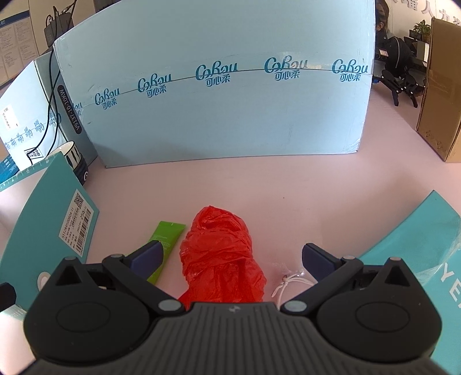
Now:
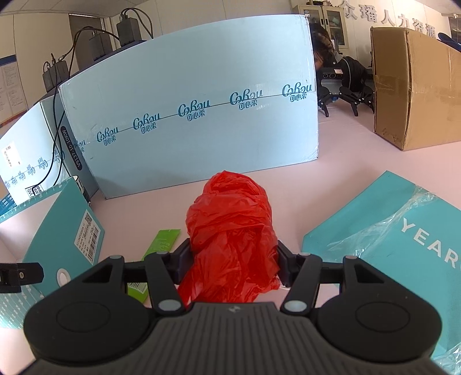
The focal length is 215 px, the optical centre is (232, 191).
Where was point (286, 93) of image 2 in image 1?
[336, 69]
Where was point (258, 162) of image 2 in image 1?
[288, 146]
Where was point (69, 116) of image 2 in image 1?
[64, 75]
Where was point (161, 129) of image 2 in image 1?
[173, 93]
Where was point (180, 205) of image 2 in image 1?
[188, 189]
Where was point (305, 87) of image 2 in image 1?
[361, 67]
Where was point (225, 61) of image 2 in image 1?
[263, 16]
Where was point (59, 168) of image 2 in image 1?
[55, 132]
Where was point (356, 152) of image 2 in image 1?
[398, 152]
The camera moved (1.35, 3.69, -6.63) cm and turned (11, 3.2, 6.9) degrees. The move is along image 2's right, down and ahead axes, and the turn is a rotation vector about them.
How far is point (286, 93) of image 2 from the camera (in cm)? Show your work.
Match in image 1: (336, 69)
Lens distortion: too large to triangulate
Estimated depth ≈ 30.7 cm
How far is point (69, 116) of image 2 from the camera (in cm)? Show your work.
Match in image 1: (64, 75)
Lens distortion: too large to triangulate
Estimated depth ≈ 29.9 cm
